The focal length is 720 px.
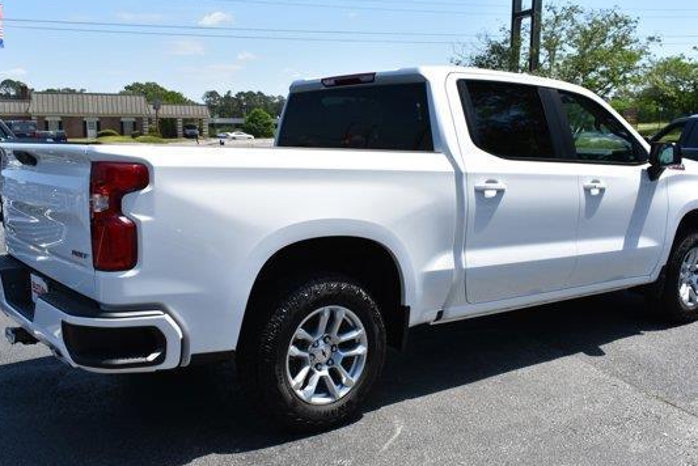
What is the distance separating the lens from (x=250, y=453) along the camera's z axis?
11.5ft

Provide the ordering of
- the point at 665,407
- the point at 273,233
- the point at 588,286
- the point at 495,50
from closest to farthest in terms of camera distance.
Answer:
the point at 273,233, the point at 665,407, the point at 588,286, the point at 495,50

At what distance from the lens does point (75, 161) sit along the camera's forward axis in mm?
3242

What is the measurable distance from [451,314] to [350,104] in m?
1.58

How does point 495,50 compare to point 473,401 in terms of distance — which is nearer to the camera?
point 473,401

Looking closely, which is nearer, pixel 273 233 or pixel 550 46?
pixel 273 233

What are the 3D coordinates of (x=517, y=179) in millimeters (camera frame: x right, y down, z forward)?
(1020, -320, 4328)

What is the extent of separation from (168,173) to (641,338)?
4.02 metres

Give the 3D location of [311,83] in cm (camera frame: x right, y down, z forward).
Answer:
(-27, -107, 512)

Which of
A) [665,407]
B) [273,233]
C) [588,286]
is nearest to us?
[273,233]

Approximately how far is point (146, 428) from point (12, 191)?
4.87 feet

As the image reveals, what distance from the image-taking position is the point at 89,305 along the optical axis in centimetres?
313

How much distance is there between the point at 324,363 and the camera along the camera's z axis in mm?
3711

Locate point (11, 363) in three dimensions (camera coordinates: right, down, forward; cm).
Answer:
(-228, 88, 483)

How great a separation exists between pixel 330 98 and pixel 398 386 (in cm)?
201

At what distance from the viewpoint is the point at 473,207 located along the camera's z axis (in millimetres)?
4107

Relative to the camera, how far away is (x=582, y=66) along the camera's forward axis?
20.4 meters

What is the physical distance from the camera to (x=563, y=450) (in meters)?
3.54

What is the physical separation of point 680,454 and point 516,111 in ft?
7.32

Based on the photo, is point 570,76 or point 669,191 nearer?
point 669,191

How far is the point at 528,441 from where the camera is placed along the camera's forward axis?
12.0 ft

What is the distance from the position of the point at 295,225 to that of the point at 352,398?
3.35ft

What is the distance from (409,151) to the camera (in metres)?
4.25
